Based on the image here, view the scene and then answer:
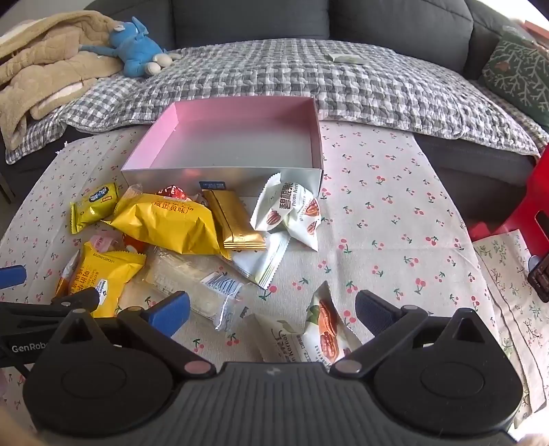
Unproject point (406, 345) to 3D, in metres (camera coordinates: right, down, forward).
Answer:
(0.041, 0.034, 0.064)

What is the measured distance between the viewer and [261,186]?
28.7cm

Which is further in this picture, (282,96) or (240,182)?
(282,96)

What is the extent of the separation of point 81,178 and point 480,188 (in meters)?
0.898

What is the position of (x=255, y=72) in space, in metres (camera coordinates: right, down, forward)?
(-0.031, -0.312, 0.426)

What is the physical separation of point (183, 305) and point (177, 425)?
82 mm

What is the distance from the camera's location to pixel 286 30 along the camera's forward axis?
26.12 inches

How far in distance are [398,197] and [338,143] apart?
0.133m

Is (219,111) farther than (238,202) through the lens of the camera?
Yes

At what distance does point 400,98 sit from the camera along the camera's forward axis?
386 millimetres

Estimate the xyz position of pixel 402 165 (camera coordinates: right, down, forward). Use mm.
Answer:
(196, -102, 340)

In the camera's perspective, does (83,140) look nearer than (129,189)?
No

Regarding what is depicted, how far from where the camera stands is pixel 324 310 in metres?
0.163

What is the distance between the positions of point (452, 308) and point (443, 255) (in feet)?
0.213

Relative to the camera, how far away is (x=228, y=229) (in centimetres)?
22.4

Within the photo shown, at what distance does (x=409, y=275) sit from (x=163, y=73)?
665mm

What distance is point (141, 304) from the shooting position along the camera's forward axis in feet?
0.717

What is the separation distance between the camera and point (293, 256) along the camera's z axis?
0.251 meters

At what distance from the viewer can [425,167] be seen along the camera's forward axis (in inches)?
13.45

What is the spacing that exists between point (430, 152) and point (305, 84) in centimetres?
28.2

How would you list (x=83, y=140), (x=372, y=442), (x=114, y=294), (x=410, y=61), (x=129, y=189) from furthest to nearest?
(x=410, y=61), (x=83, y=140), (x=129, y=189), (x=114, y=294), (x=372, y=442)

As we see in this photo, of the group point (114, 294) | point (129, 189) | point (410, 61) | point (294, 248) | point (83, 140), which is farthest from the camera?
point (410, 61)

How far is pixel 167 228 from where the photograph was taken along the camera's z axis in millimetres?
210
